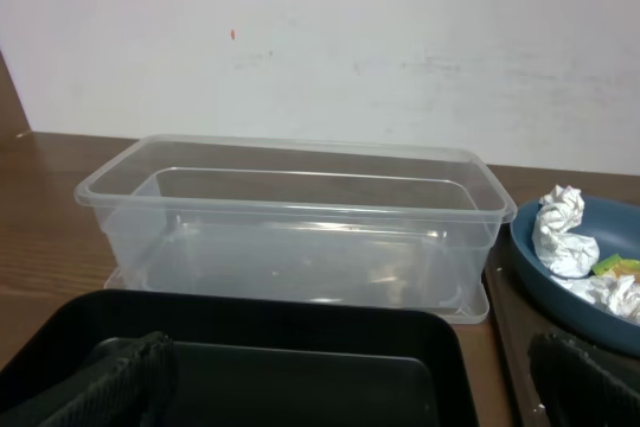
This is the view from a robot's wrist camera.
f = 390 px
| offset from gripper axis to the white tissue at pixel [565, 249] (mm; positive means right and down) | +210, +123 |
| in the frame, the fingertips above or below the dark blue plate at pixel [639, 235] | below |
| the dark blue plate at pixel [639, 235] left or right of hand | right |
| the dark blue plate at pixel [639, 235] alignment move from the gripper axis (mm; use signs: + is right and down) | +306, +126 |
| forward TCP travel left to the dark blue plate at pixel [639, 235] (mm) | 284 |
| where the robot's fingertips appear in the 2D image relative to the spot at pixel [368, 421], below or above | above |
